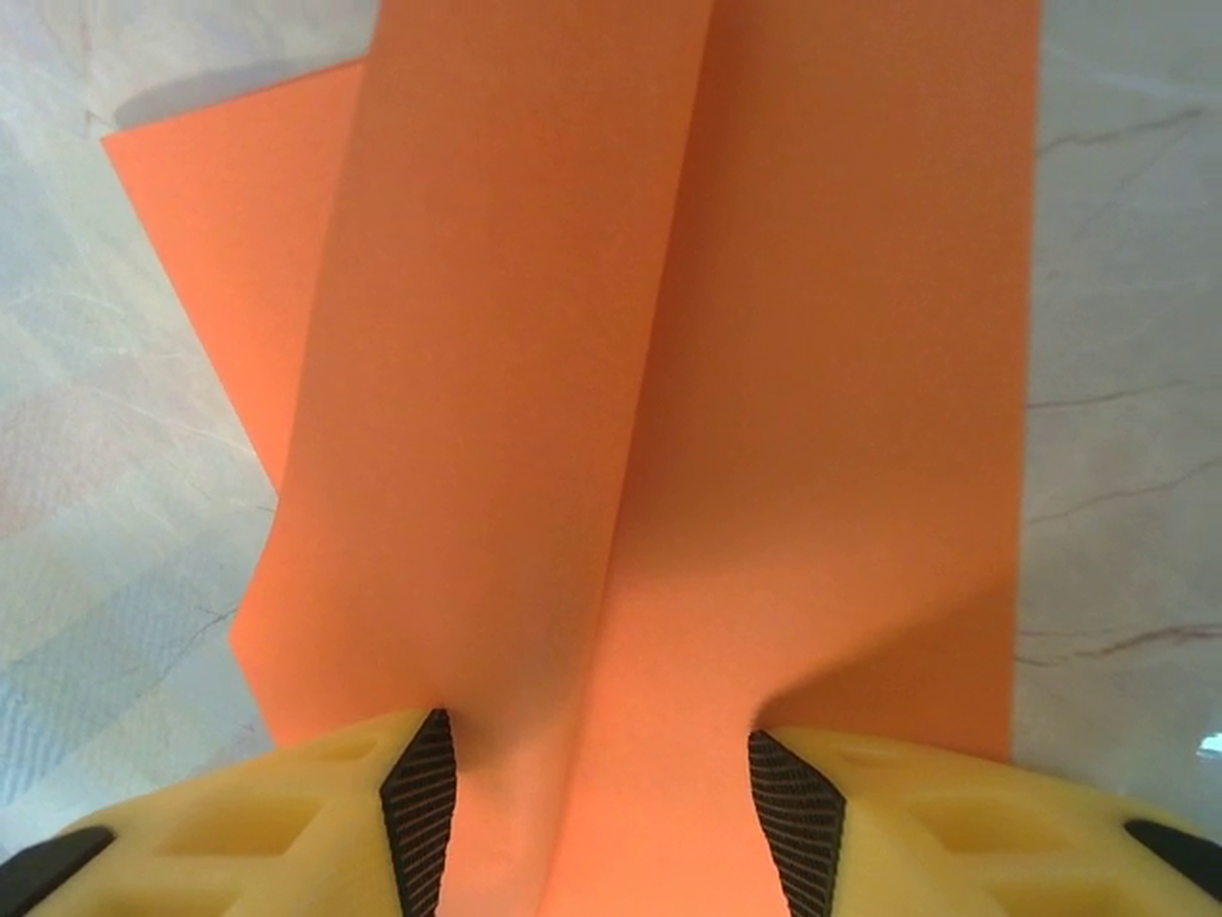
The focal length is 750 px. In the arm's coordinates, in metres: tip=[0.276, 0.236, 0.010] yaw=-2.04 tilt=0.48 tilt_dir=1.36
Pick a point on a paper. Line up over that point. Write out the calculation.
Paper: at (808, 562)
Going straight down, the gripper lands at: (614, 743)
Gap right in the picture ≈ 0.019 m
Gap up in the picture ≈ 0.035 m
Picture right, in the arm's axes = (cos(yaw), sin(yaw)) = (cos(-2.04), sin(-2.04)) = (-0.452, -0.892)
Picture up, in the arm's axes = (-sin(yaw), cos(yaw)) = (0.892, -0.452)
Move = gap right * picture right + gap up * picture up = 0.019 * (-0.452, -0.892) + 0.035 * (0.892, -0.452) = (0.023, -0.033) m
New position = tip + move = (0.276, 0.236) + (0.023, -0.033) = (0.299, 0.203) m
Distance to move = sqrt(0.023^2 + (-0.033)^2) = 0.040 m
Already lined up (within 0.02 m)? 0.040 >= 0.02, so no
